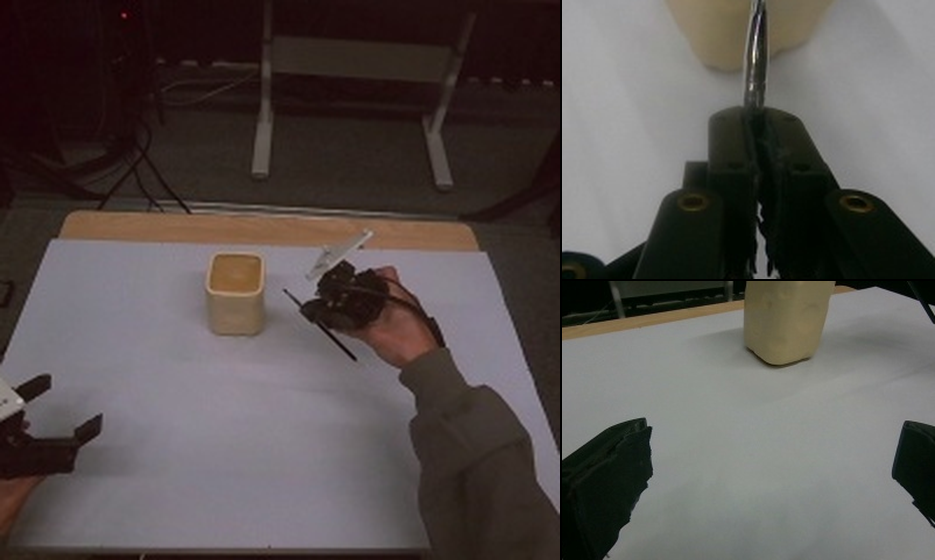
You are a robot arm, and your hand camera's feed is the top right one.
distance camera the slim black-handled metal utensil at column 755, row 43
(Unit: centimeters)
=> about 10.8cm
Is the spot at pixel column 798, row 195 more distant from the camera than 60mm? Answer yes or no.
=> yes
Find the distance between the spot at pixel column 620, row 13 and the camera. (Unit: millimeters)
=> about 237mm
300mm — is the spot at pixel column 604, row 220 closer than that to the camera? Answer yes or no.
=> yes
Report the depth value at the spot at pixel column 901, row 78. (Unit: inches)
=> about 10.2in
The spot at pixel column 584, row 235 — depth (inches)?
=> about 7.8in
